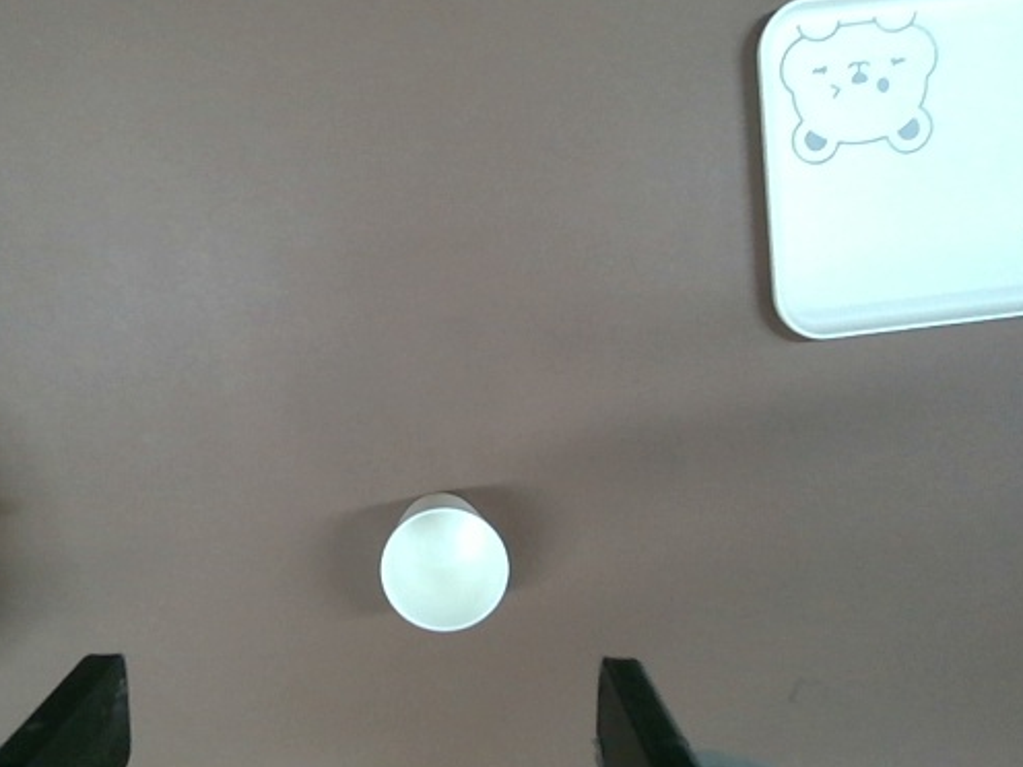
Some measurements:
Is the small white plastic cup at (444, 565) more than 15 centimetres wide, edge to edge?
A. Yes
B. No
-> B. No
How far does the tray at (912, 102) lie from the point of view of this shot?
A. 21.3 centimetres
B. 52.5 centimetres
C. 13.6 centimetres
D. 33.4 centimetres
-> B. 52.5 centimetres
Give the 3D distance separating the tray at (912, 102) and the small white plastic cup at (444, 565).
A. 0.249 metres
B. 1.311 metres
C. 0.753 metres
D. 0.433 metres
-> D. 0.433 metres
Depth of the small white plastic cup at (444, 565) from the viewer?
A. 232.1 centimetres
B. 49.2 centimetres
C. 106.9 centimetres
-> B. 49.2 centimetres
